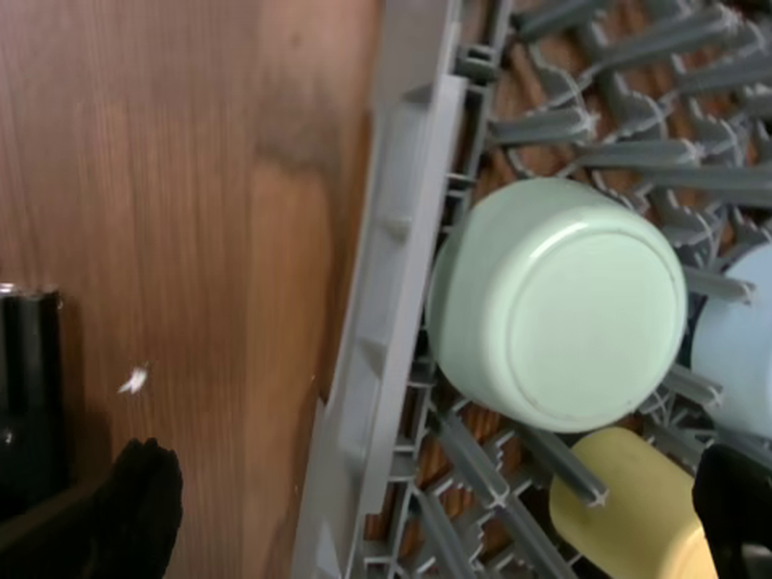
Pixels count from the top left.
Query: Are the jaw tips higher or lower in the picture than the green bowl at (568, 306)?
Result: lower
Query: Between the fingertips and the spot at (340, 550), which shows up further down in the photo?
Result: the spot at (340, 550)
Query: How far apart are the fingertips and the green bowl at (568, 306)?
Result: 12.5 cm
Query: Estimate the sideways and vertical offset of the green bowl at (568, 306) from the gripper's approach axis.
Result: right by 5.1 cm; down by 2.4 cm
